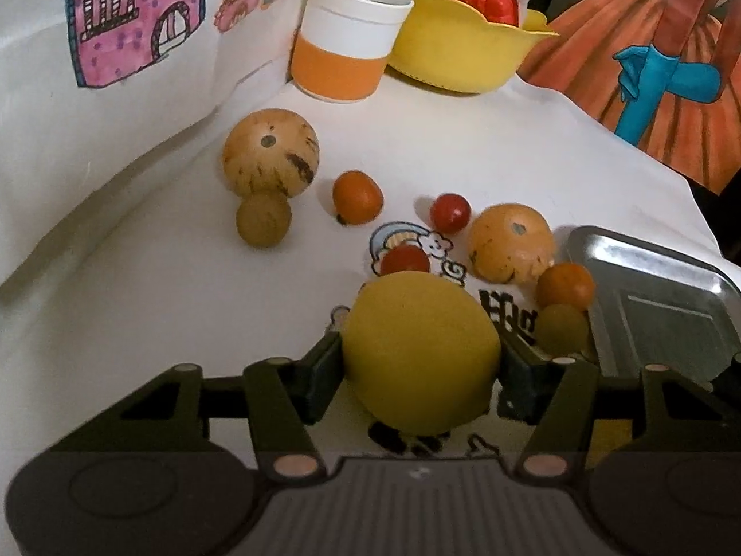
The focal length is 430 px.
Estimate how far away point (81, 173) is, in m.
0.121
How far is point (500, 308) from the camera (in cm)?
22.3
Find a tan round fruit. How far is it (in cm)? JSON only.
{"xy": [271, 151], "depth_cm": 19.3}
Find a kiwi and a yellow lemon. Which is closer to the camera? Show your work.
Kiwi: at (265, 215), depth ≈ 18.6 cm
Yellow lemon: at (421, 347), depth ≈ 12.1 cm
Compare the depths: 12.1 < 18.6
Closer to the camera: yellow lemon
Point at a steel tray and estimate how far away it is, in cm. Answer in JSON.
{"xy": [663, 306], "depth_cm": 27.4}
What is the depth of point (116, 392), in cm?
11.8
